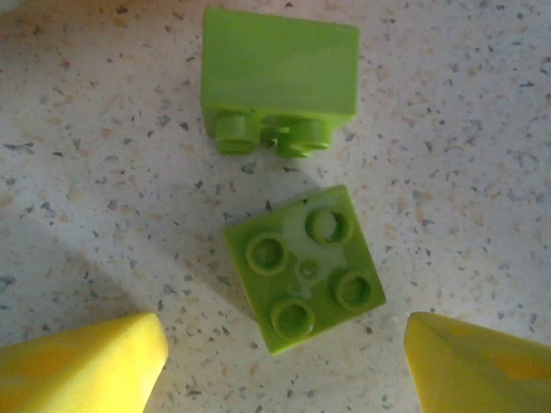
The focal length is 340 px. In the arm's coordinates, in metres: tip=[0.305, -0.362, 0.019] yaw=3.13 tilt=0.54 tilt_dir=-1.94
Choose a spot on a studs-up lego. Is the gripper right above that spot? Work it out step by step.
Studs-up lego: at (306, 268)
Going straight down, the gripper lands at: (280, 329)
Offset right in the picture ≈ 0.004 m
Offset up in the picture ≈ 0.020 m
Picture right, in the arm's axes = (cos(yaw), sin(yaw)) = (cos(3.13), sin(3.13)) = (-1.000, 0.012)
Picture up, in the arm's axes = (-sin(yaw), cos(yaw)) = (-0.012, -1.000)
Move = offset right · picture right + offset up · picture up = 0.004 · (-1.000, 0.012) + 0.020 · (-0.012, -1.000) = (-0.004, -0.020) m
New position = tip + move = (0.305, -0.362) + (-0.004, -0.020) = (0.301, -0.382) m
Length of the move = √((-0.004)² + (-0.020)²) = 0.02040 m
Lined up (within 0.02 m)? 0.02040 ≥ 0.02, so no
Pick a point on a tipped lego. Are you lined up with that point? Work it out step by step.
Tipped lego: at (280, 83)
Going straight down, the gripper lands at: (280, 329)
Offset right in the picture ≈ -0.006 m
Offset up in the picture ≈ 0.058 m
Picture right, in the arm's axes = (cos(yaw), sin(yaw)) = (cos(3.13), sin(3.13)) = (-1.000, 0.012)
Picture up, in the arm's axes = (-sin(yaw), cos(yaw)) = (-0.012, -1.000)
Move = offset right · picture right + offset up · picture up = -0.006 · (-1.000, 0.012) + 0.058 · (-0.012, -1.000) = (0.005, -0.058) m
New position = tip + move = (0.305, -0.362) + (0.005, -0.058) = (0.310, -0.420) m
Length of the move = √(0.005² + (-0.058)²) = 0.058 m
Lined up (within 0.02 m)? 0.058 ≥ 0.02, so no
